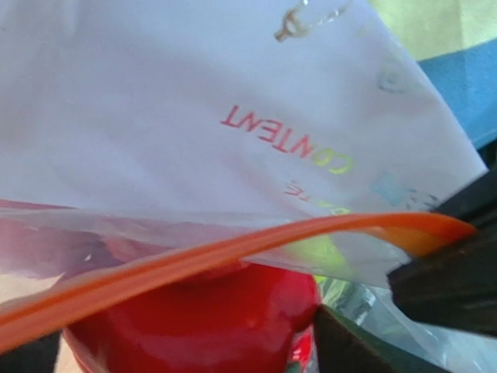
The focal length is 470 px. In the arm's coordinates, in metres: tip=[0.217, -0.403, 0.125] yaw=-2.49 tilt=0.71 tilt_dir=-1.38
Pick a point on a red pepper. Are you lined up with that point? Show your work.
Red pepper: pixel (184, 355)
Going straight down, the gripper lands at: (187, 314)
Gap right in the picture ≈ -0.011 m
Gap up in the picture ≈ -0.001 m
Picture right, in the arm's axes = (cos(yaw), sin(yaw)) = (cos(-2.49), sin(-2.49)) = (-0.795, -0.606)
Picture up, in the arm's axes = (-sin(yaw), cos(yaw)) = (0.606, -0.795)
Move = gap right × picture right + gap up × picture up = -0.011 × (-0.795, -0.606) + (-0.001) × (0.606, -0.795) = (0.008, 0.007) m
New position = tip + move = (0.217, -0.403) + (0.008, 0.007) = (0.225, -0.396) m
Distance to move = √(0.008² + 0.007²) = 0.011 m
Lined up (within 0.02 m)? 0.011 < 0.02, so yes
